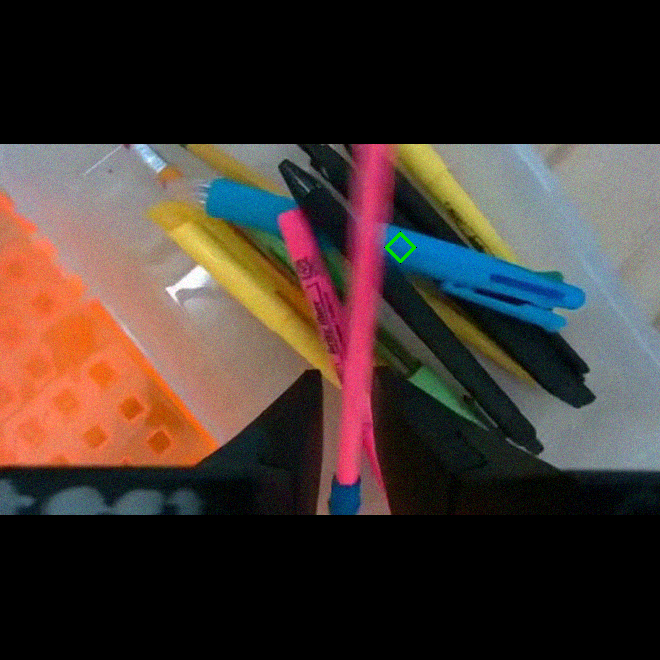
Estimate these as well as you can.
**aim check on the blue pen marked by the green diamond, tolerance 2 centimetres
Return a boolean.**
False

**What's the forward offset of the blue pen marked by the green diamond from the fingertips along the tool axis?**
4 centimetres

